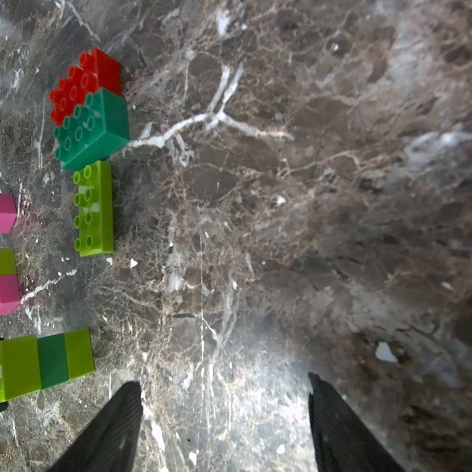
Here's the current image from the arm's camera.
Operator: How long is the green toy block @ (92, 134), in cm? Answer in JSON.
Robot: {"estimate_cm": 6.7}
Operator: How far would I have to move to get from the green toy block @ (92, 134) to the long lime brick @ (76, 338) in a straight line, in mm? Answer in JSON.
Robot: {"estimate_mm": 139}
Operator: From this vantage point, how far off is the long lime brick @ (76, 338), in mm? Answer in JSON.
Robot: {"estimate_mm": 203}
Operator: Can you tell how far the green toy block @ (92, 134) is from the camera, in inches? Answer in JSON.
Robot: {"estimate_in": 7.4}
